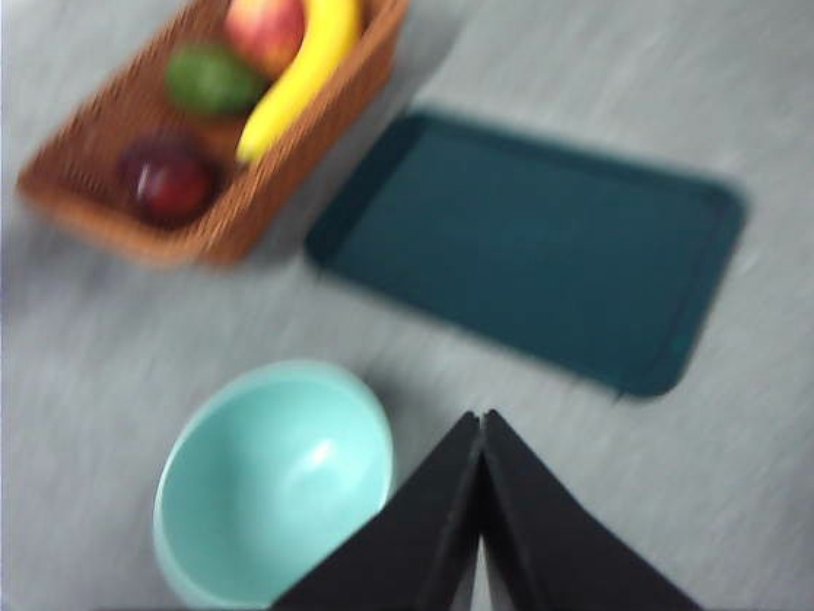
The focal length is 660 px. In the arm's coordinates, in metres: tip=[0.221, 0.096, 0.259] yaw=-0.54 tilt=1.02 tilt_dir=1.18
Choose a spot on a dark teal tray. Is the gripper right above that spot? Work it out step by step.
Dark teal tray: pixel (581, 258)
Spot straight below the gripper: below the picture
Error right in the picture ≈ 0.015 m
Error up in the picture ≈ 0.206 m
Picture right, in the arm's axes = (cos(yaw), sin(yaw)) = (cos(-0.54), sin(-0.54)) = (0.858, -0.514)
Picture up, in the arm's axes = (-sin(yaw), cos(yaw)) = (0.514, 0.858)
Move = error right × picture right + error up × picture up = 0.015 × (0.858, -0.514) + 0.206 × (0.514, 0.858) = (0.119, 0.169) m
New position = tip + move = (0.221, 0.096) + (0.119, 0.169) = (0.340, 0.265) m
Distance to move = √(0.119² + 0.169²) = 0.207 m
Lined up (within 0.02 m)? 0.207 ≥ 0.02, so no
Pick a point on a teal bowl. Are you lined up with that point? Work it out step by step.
Teal bowl: pixel (277, 470)
Spot straight below the gripper: below the picture
Error right in the picture ≈ -0.170 m
Error up in the picture ≈ 0.085 m
Picture right, in the arm's axes = (cos(yaw), sin(yaw)) = (cos(-0.54), sin(-0.54)) = (0.858, -0.514)
Picture up, in the arm's axes = (-sin(yaw), cos(yaw)) = (0.514, 0.858)
Move = error right × picture right + error up × picture up = -0.170 × (0.858, -0.514) + 0.085 × (0.514, 0.858) = (-0.102, 0.160) m
New position = tip + move = (0.221, 0.096) + (-0.102, 0.160) = (0.119, 0.256) m
Distance to move = √((-0.102)² + 0.160²) = 0.190 m
Lined up (within 0.02 m)? 0.190 ≥ 0.02, so no
